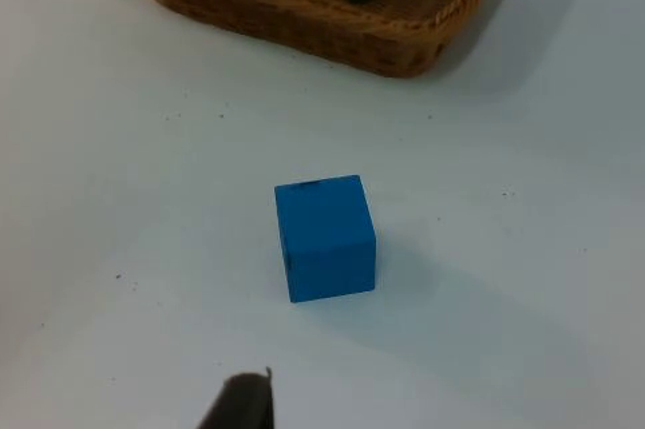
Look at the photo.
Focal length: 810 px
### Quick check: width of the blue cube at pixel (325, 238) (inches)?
1.9

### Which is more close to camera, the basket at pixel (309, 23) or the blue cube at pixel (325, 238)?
blue cube

